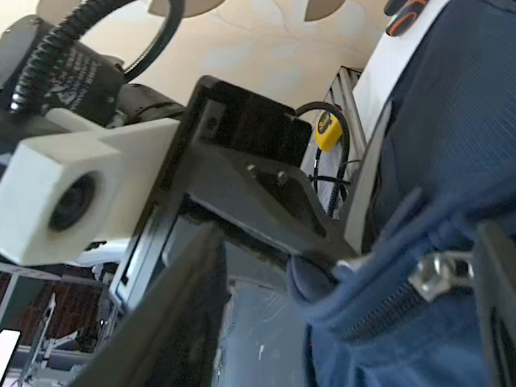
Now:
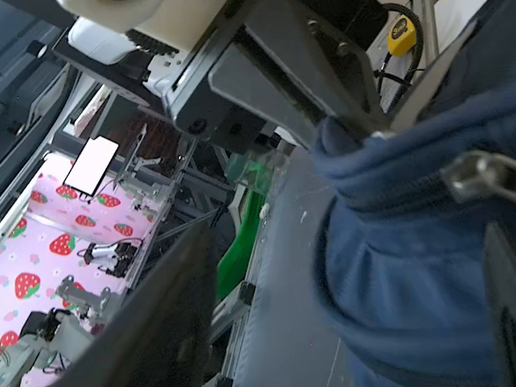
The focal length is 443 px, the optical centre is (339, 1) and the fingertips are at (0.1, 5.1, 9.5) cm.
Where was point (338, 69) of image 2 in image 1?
[284, 201]
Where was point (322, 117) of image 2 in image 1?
[287, 259]
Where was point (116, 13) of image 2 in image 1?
[67, 242]
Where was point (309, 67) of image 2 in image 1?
[262, 214]
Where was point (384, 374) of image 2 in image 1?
out of view
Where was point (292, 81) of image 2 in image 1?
[250, 234]
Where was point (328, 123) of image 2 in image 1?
[296, 264]
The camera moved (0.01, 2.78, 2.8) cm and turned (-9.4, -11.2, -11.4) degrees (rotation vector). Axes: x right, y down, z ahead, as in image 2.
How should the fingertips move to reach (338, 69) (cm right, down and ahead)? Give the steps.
Same point in image 1: (284, 201)
Lens distortion: small, but non-square pixels can throw off triangulation
Depth ≈ 20.9 cm
Right of the camera ≈ 0.0 cm
Down from the camera ≈ 3.0 cm
From the fingertips = (right, down, depth) - fingertips = (0.0, 3.0, 20.9) - (0.1, 5.1, 9.5) = (-0.1, -2.1, 11.4) cm
Between the fingers? no
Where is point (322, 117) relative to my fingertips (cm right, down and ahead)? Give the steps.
Same point in image 1: (287, 259)
Lens distortion: small, but non-square pixels can throw off triangulation
Depth ≈ 18.0 cm
Right of the camera ≈ -0.7 cm
Down from the camera ≈ 4.4 cm
From the fingertips = (right, down, depth) - fingertips = (-0.7, 4.4, 18.0) - (0.1, 5.1, 9.5) = (-0.8, -0.7, 8.5) cm
Between the fingers? no
